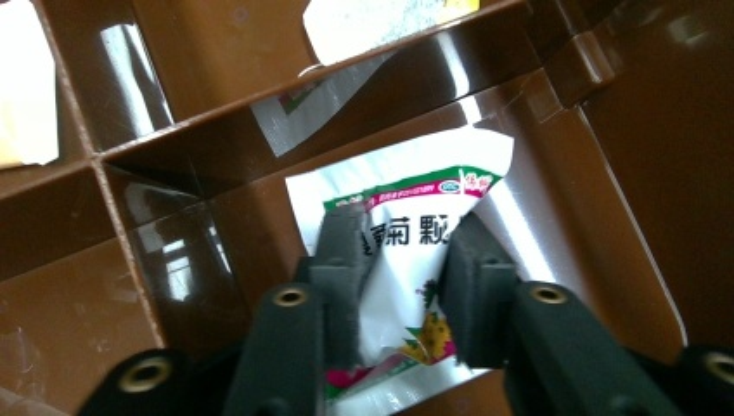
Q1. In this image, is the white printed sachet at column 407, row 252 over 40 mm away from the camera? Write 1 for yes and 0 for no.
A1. 1

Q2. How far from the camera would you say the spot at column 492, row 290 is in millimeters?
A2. 65

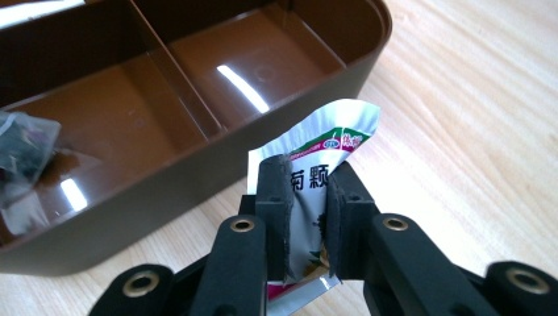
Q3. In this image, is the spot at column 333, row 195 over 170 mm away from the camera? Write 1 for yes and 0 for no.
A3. 0

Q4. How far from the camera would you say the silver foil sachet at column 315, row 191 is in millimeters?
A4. 89

